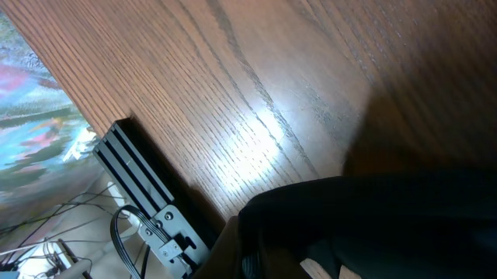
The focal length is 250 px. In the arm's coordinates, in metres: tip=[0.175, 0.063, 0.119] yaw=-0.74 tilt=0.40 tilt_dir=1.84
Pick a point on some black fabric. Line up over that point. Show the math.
Black fabric: pixel (399, 225)
Spot straight below the gripper: (302, 144)
Error right in the image ≈ 0.076 m
Error up in the image ≈ -0.047 m
Image right, in the arm's axes = (cos(yaw), sin(yaw)) = (cos(-0.74), sin(-0.74)) = (0.738, -0.674)
Image up, in the arm's axes = (-sin(yaw), cos(yaw)) = (0.674, 0.738)
Move = error right * image right + error up * image up = 0.076 * (0.738, -0.674) + (-0.047) * (0.674, 0.738) = (0.024, -0.086) m
Goal = tip + move = (0.175, 0.063) + (0.024, -0.086) = (0.199, -0.023) m
Distance to move = sqrt(0.024^2 + (-0.086)^2) = 0.089 m
Lined up to begin with (within 0.02 m)? 0.089 >= 0.02, so no
